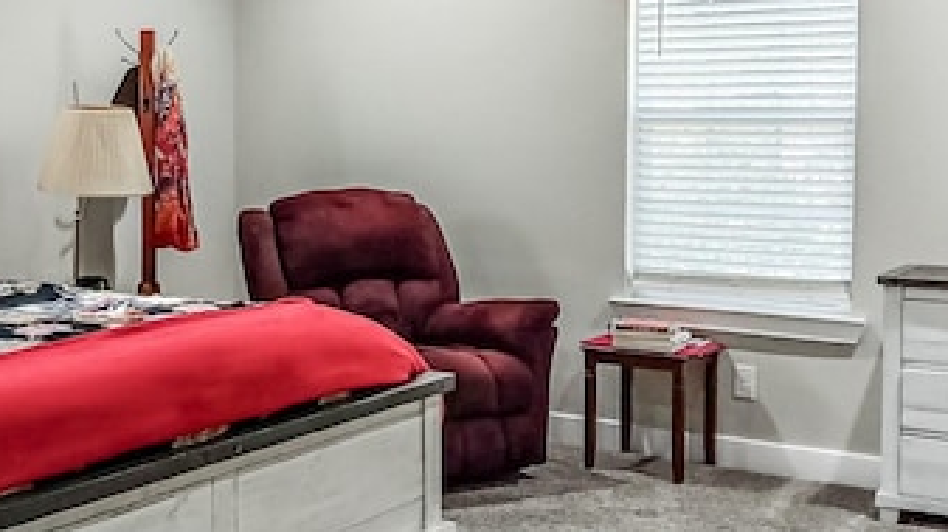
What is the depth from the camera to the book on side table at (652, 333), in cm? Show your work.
Opposite edges: (608, 333), (697, 341)
Actual size across the line of sight ~ 32.4 cm
Apparent size = sqrt((697 - 608)**2 + (341 - 333)**2) = 89 px
Focal length ~ 1420 px
Depth = focal length * actual size / apparent size = 1420 * 32.4 / 89 = 516.9 cm
